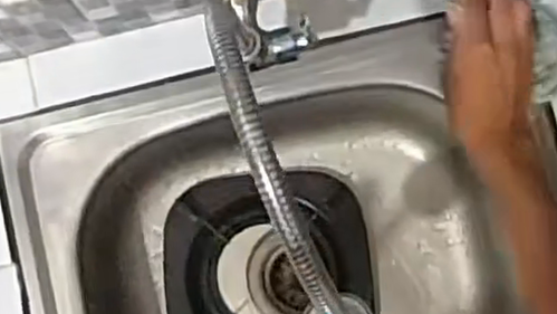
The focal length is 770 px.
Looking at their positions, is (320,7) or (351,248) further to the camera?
(351,248)

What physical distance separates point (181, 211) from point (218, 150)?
0.077 metres

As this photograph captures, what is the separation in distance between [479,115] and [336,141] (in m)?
0.214

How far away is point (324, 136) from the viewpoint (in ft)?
2.737

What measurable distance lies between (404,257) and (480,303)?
0.089 m

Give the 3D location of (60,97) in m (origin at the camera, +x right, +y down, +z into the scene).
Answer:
(-0.202, -0.055, 0.708)

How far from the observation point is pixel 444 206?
804 mm

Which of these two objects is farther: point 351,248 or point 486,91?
point 351,248

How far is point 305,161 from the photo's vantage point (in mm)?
836

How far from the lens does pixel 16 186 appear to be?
695mm

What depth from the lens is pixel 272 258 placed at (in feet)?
2.703

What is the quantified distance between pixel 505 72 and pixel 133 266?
0.413 meters

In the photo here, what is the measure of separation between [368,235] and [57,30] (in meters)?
0.383

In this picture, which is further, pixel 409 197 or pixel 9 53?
pixel 409 197

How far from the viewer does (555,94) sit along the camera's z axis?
718 mm

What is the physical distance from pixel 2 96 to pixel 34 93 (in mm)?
28

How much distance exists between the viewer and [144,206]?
82.5 centimetres

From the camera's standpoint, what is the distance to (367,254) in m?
0.809

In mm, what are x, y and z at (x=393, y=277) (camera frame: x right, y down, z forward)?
(121, 127, 814)

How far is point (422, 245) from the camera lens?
2.657 ft

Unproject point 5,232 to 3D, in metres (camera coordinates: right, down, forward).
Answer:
(-0.249, 0.069, 0.689)
